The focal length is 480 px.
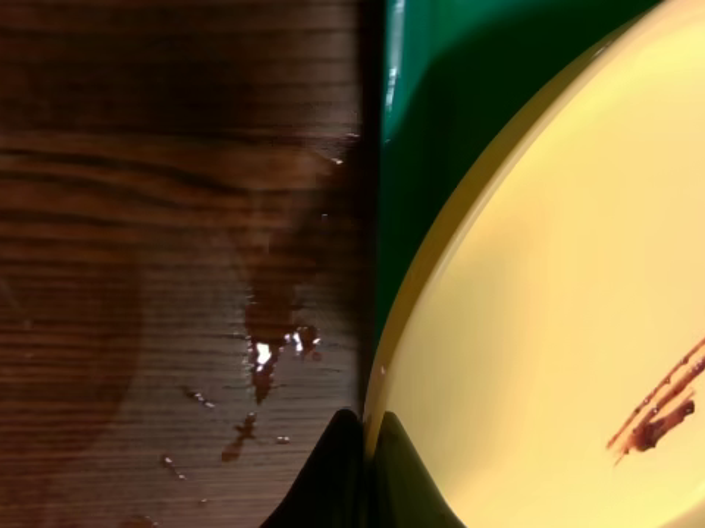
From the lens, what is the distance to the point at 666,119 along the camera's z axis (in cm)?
10.1

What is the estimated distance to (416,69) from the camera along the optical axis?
0.368 feet

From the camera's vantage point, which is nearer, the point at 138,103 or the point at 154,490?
the point at 138,103

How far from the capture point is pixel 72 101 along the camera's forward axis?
0.109 meters

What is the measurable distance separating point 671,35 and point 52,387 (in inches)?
6.92

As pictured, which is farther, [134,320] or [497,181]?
[134,320]

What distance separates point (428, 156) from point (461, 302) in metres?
0.042

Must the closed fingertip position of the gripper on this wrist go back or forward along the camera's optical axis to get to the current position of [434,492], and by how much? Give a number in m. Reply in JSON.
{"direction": "back", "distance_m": 0.033}

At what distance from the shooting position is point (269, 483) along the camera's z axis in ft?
0.526

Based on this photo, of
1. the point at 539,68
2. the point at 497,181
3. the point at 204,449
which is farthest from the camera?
the point at 204,449

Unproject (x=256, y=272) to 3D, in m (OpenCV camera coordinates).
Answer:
(-0.026, 0.002, 0.129)

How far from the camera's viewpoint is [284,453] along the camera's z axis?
0.156 meters

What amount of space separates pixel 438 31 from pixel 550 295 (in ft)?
0.215

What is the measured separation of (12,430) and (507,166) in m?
0.156

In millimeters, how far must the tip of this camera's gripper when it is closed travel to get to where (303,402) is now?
56

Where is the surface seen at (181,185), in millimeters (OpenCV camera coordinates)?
(-42, -19, 118)

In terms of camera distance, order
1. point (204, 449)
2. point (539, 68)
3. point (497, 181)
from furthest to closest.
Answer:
1. point (204, 449)
2. point (539, 68)
3. point (497, 181)

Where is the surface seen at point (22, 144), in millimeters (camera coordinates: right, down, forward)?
(-76, -28, 111)

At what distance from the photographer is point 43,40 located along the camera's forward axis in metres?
0.103

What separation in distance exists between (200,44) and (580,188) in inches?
3.51

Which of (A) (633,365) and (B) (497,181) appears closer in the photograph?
(B) (497,181)

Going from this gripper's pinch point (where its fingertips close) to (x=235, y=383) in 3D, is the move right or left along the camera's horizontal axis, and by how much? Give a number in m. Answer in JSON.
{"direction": "left", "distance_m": 0.036}

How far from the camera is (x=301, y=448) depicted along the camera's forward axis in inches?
6.12

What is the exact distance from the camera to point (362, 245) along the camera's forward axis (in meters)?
0.129

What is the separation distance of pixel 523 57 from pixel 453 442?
9.2 centimetres

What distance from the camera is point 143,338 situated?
134 millimetres

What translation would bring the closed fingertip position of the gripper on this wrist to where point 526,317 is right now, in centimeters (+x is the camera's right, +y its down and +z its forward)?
(3.7, -2.2, 0.9)
